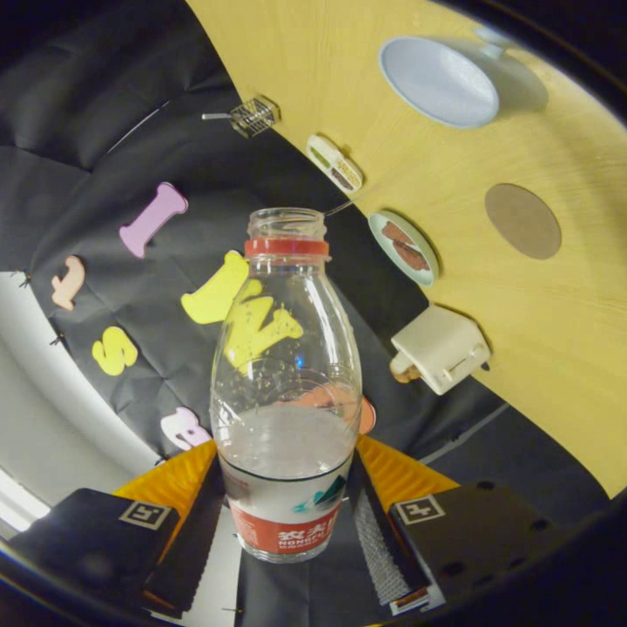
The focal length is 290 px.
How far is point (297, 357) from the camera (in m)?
0.093
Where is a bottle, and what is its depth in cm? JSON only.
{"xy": [286, 373], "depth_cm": 9.3}
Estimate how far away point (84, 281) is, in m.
0.992
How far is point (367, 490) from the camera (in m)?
0.085
